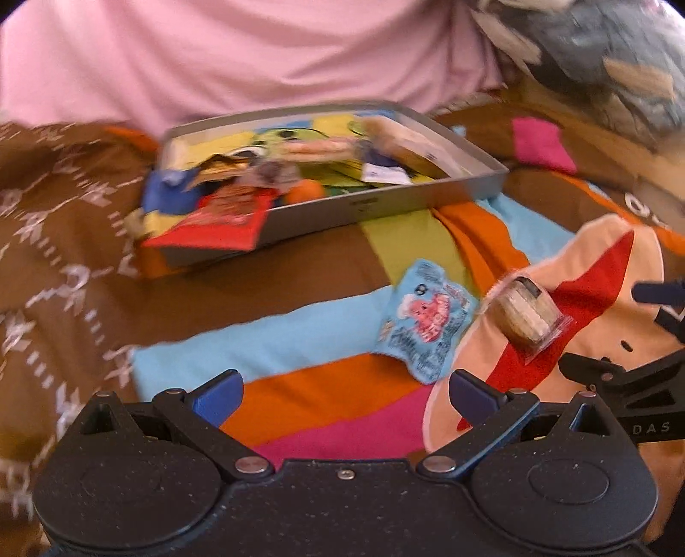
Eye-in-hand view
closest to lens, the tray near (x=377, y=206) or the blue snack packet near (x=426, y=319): the blue snack packet
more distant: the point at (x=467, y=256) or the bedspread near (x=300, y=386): the point at (x=467, y=256)
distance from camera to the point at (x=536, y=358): 8.5 in
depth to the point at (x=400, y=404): 7.9 in
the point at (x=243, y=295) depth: 9.0 in
